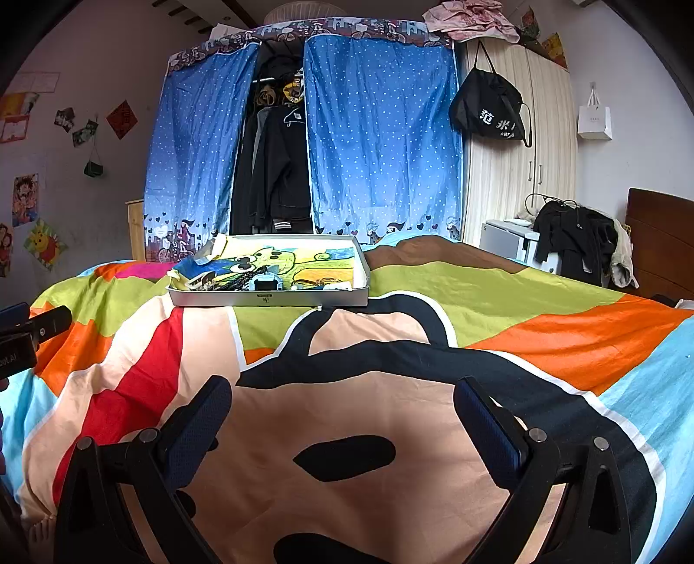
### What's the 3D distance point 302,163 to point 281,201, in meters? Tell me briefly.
approx 0.203 m

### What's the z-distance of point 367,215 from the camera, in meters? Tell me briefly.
It's 1.099 m away.

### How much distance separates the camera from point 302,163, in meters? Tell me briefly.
Depth: 1.097 m.

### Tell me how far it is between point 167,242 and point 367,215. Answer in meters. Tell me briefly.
That's roughly 1.082 m.

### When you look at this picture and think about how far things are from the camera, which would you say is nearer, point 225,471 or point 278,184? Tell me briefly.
Going with point 225,471.

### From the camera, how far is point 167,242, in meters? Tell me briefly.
About 1.216 m from the camera.

